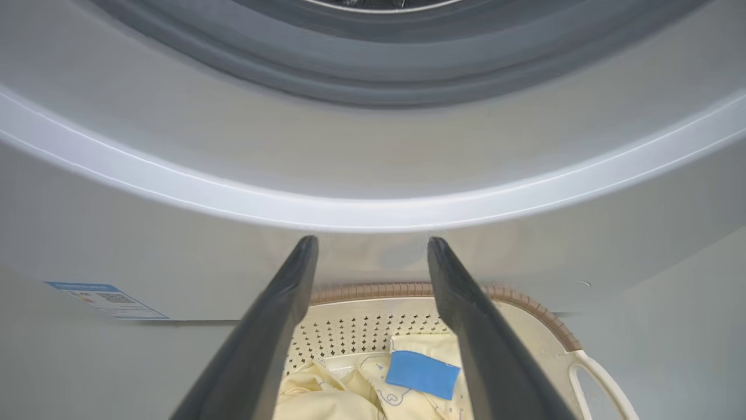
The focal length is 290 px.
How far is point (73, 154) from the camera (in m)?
0.13
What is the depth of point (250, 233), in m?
0.18
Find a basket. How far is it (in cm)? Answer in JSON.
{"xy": [361, 314], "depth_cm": 26.5}
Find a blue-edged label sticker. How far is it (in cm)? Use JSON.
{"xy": [418, 372], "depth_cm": 27.0}
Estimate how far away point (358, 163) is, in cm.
16.3
